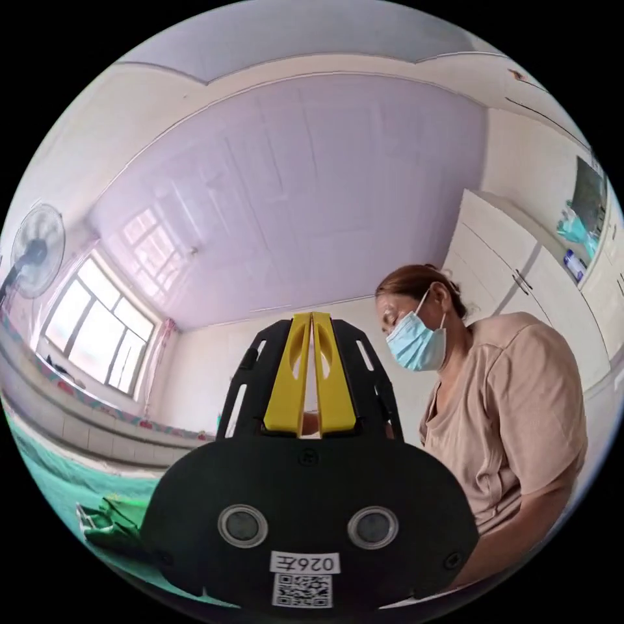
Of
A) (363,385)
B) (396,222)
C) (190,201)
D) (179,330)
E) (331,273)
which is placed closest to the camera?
(363,385)

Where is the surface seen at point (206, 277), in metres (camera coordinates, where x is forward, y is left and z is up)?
(3.137, 2.095, 0.774)

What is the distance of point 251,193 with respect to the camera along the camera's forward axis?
6.940ft

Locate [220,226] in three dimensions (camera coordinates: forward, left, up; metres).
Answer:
(2.427, 1.473, 1.410)

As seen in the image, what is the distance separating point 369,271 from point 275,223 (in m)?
1.926

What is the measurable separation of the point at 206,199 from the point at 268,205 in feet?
3.090

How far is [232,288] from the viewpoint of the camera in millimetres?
3424

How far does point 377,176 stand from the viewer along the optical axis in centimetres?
199.8

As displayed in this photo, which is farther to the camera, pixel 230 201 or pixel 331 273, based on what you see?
pixel 331 273

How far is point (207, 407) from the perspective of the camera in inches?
118.39

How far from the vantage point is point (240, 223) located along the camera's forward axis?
2440 mm

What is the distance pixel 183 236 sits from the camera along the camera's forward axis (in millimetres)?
2425

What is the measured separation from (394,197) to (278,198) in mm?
1694

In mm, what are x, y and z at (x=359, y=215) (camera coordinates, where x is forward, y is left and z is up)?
(2486, -673, 1542)

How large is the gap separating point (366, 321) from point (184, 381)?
4254mm

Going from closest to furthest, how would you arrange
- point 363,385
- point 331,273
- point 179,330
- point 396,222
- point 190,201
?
point 363,385, point 190,201, point 396,222, point 331,273, point 179,330

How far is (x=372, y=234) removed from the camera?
275.1cm

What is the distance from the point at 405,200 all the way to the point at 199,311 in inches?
184.73

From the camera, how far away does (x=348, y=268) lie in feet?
10.778

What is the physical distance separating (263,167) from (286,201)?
59.1 centimetres

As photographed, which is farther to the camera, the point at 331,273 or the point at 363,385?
the point at 331,273

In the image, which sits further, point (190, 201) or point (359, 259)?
point (359, 259)

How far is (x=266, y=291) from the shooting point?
358.4 cm
